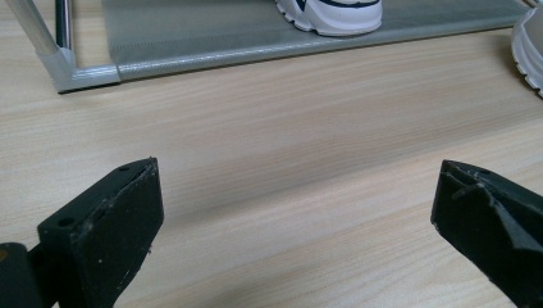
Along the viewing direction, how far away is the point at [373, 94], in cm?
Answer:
21.1
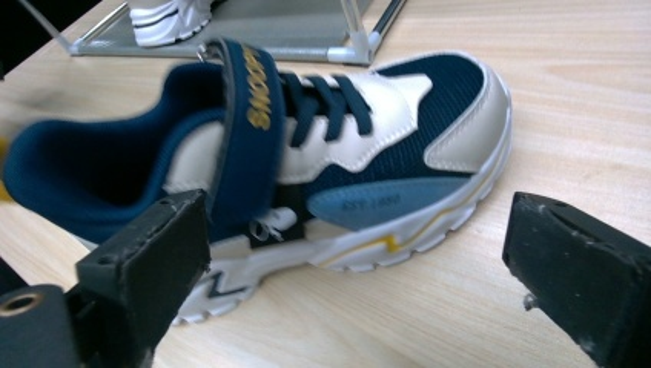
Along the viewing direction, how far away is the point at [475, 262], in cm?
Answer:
14.8
